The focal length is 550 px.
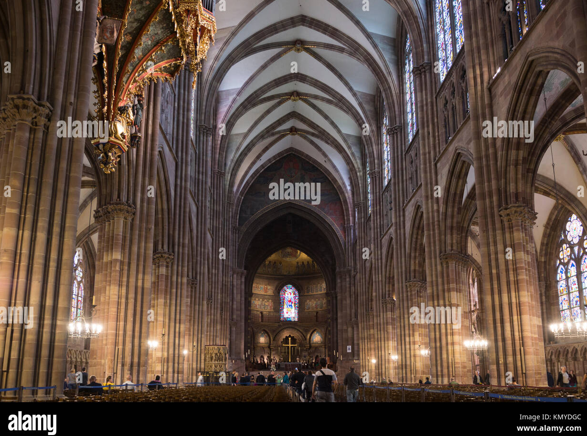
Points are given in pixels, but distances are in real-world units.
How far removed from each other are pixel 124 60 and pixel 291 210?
40.0m

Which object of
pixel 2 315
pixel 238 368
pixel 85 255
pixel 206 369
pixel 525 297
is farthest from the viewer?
pixel 238 368

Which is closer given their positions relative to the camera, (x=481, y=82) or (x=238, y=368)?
(x=481, y=82)

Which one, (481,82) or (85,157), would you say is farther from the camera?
(85,157)

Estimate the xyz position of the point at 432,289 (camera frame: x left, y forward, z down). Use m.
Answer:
(-5.45, 21.68, 2.83)

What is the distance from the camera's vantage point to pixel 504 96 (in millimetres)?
15540

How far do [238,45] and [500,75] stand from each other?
1862 cm

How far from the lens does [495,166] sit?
15696 mm

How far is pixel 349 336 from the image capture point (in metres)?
48.2

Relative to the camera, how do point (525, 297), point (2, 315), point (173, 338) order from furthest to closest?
point (173, 338)
point (525, 297)
point (2, 315)

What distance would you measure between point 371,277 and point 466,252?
1831cm

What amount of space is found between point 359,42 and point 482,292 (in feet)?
61.2

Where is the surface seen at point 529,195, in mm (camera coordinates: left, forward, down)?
(-6591, 15364, -634)

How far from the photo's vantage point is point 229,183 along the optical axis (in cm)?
4355

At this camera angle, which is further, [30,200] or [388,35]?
[388,35]

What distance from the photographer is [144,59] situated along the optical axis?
13.2 metres

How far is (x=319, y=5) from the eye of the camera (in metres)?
30.1

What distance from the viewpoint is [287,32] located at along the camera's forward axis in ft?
108

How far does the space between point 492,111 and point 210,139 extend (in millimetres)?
18659

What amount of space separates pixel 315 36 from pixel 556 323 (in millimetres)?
21276

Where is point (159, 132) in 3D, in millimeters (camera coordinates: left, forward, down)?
(4494, 18427, -2870)

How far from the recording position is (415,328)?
27.0 meters

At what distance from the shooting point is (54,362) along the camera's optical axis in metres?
9.15
